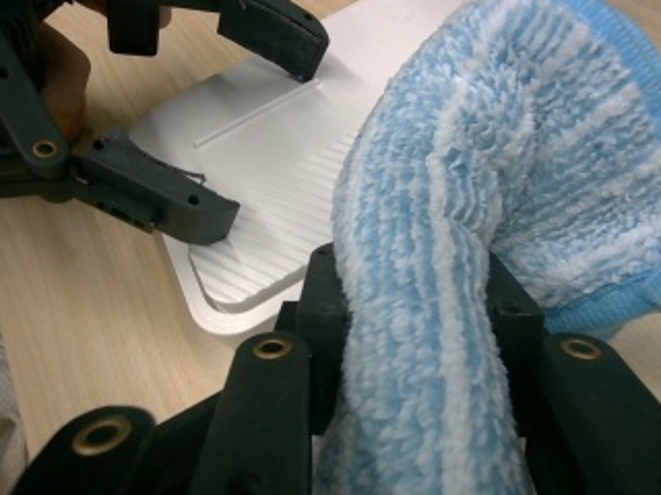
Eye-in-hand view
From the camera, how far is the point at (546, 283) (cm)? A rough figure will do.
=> 9 centimeters
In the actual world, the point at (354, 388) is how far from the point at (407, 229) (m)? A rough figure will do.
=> 0.03 meters
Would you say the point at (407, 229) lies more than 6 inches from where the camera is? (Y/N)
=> N
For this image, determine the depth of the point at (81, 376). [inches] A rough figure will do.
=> 6 inches
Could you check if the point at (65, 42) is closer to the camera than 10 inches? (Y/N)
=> Y
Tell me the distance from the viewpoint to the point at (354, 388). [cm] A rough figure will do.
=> 6 centimeters
